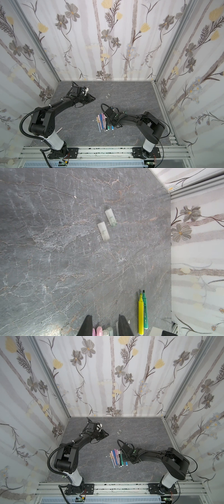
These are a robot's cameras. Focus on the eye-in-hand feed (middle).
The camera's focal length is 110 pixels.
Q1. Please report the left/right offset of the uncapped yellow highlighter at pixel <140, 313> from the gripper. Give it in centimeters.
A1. Right by 10.9 centimeters

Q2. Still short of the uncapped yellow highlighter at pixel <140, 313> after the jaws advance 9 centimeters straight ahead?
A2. Yep

